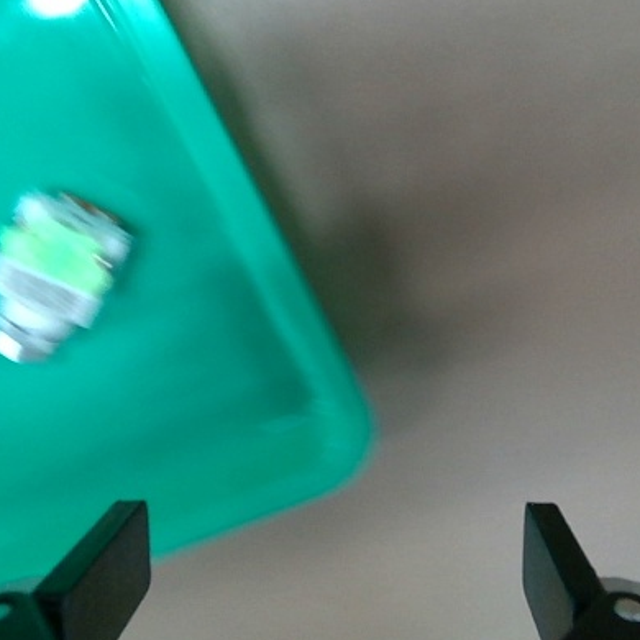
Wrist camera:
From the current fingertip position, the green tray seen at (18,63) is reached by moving 11.9 cm left, 13.3 cm up and 7.4 cm forward.
